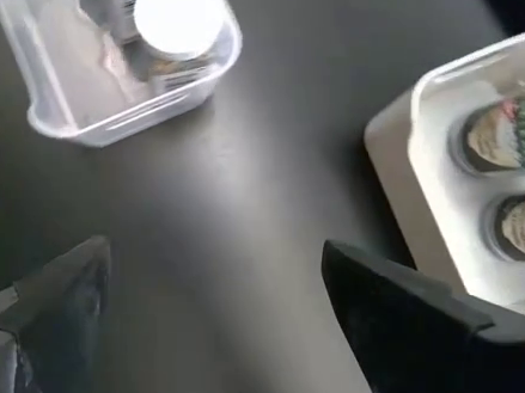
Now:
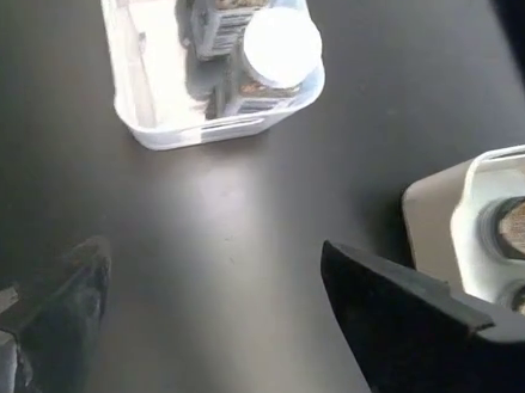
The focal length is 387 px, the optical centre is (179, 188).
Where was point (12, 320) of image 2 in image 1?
on the gripper
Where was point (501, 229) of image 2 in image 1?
[470, 144]
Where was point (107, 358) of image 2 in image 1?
[101, 360]
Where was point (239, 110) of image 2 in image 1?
[165, 88]
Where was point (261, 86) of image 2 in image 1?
[171, 62]
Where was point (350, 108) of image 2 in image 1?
[293, 53]
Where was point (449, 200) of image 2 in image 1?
[403, 129]
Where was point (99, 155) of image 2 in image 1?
[47, 165]
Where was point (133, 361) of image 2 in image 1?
[127, 356]
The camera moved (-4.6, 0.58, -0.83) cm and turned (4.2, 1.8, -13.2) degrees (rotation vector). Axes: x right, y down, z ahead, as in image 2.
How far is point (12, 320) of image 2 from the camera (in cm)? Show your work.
In image 1: it moves with the camera, so can't triangulate
Depth by eye ≈ 6.1 cm
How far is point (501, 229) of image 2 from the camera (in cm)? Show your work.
In image 1: (470, 144)
Lens distortion: small
With the camera's turn undone = (470, 144) rotated by (-4.2, -1.8, 13.2) degrees = (451, 238)
Parallax in x = 451 - 501 = -50 px
Pixels from centre = 451 - 179 = 272 px
Depth = (focal length · move right - pixels from centre · move ahead) / parallax = (387 · (-4.6) - 272 · (-0.83)) / (-50) = (-1780.2 - (-225.76)) / (-50) = -1554.44 / (-50) = 31.1 cm
